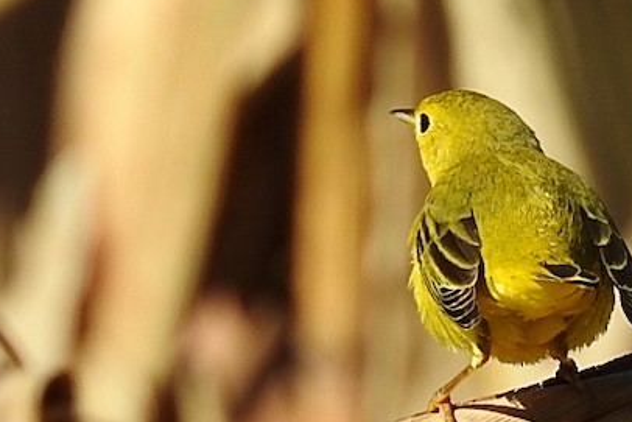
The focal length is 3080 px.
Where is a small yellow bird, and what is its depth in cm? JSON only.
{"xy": [508, 243], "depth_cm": 90.2}
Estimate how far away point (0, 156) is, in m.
1.409
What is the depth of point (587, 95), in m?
1.058
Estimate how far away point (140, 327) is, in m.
1.127
